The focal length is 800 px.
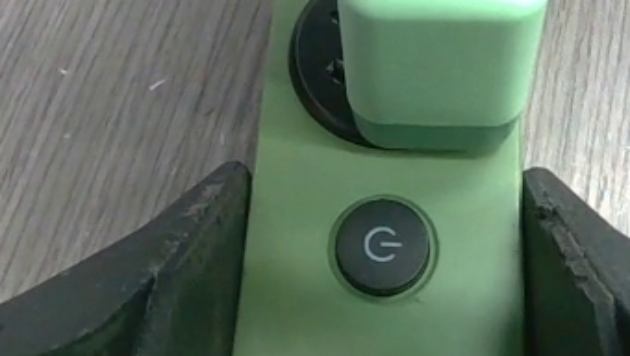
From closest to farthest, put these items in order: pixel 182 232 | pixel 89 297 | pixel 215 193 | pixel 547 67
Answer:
1. pixel 89 297
2. pixel 182 232
3. pixel 215 193
4. pixel 547 67

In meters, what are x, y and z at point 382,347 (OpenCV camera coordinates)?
(0.010, 0.024, 0.118)

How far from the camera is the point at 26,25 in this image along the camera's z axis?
0.185 meters

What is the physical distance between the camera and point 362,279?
118 millimetres

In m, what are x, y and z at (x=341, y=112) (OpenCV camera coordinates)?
(0.004, -0.011, 0.127)

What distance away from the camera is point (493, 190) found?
0.123 meters

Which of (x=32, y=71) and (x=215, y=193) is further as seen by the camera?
(x=32, y=71)

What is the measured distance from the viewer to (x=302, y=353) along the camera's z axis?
0.391 feet

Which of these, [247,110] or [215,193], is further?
[247,110]

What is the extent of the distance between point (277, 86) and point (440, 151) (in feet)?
0.098

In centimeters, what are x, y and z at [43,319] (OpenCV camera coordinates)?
(-2.5, 1.3, 7.8)

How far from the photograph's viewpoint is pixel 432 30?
91mm

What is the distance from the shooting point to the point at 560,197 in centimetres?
12.3

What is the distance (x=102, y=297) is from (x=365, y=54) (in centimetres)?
4.0

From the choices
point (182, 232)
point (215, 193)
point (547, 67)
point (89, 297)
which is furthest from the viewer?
point (547, 67)

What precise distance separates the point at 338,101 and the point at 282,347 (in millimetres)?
44

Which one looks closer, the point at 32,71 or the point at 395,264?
the point at 395,264

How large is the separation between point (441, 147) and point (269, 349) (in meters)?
0.046

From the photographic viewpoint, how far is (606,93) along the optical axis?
0.164 m

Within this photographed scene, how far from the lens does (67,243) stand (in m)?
0.167

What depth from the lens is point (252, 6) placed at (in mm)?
180

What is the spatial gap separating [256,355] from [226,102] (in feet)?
0.321

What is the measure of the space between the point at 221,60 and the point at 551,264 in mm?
97
